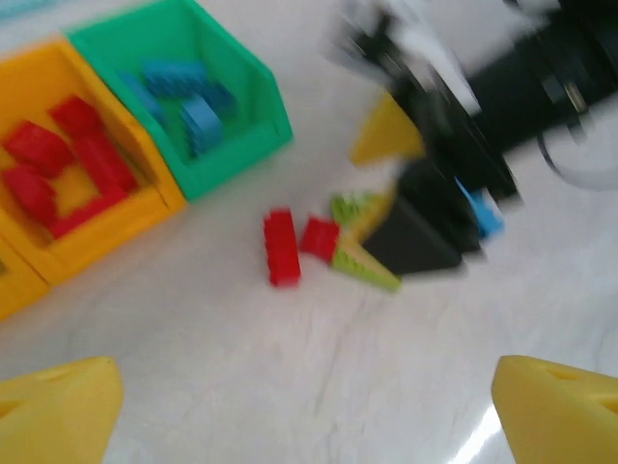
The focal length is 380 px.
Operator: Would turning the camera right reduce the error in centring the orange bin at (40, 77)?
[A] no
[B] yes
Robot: [A]
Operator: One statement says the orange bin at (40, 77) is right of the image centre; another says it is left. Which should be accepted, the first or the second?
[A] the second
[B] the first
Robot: [A]
